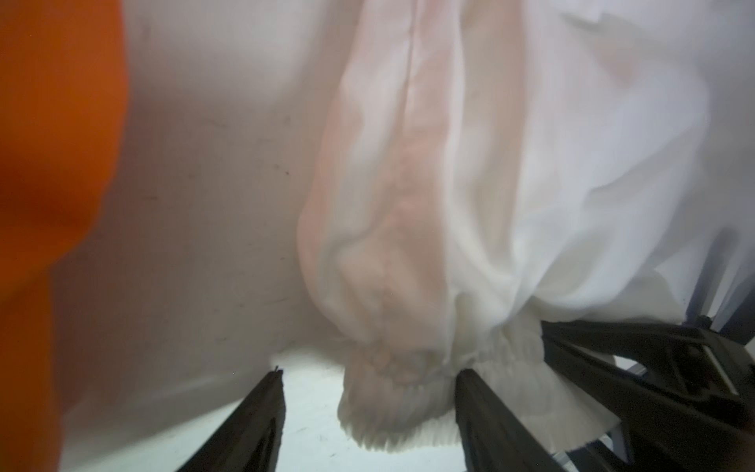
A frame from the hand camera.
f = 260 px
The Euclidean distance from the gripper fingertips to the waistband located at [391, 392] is 1 cm.
